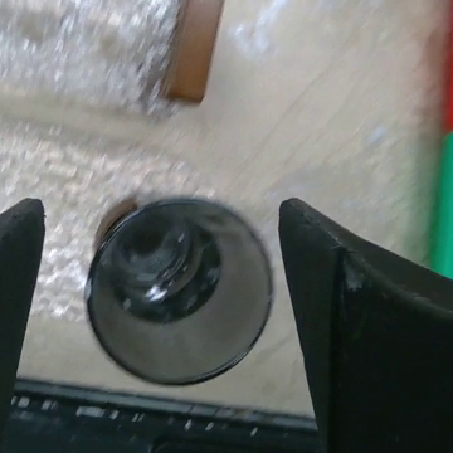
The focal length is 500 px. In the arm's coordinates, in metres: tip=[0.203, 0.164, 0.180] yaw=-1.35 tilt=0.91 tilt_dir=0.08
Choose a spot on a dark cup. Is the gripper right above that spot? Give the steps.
Dark cup: at (180, 290)
Spot straight below the gripper: (118, 182)
Error right in the image ≈ 0.031 m
Error up in the image ≈ -0.059 m
Image right, in the arm's axes = (cos(yaw), sin(yaw)) = (cos(-1.35), sin(-1.35)) = (0.219, -0.976)
Image up, in the arm's axes = (-sin(yaw), cos(yaw)) = (0.976, 0.219)
Move = error right · image right + error up · image up = 0.031 · (0.219, -0.976) + (-0.059) · (0.976, 0.219) = (-0.051, -0.043) m
Goal = tip + move = (0.203, 0.164) + (-0.051, -0.043) = (0.152, 0.121) m
Distance to move = √((-0.051)² + (-0.043)²) = 0.067 m
Lined up (within 0.02 m)? 0.067 ≥ 0.02, so no
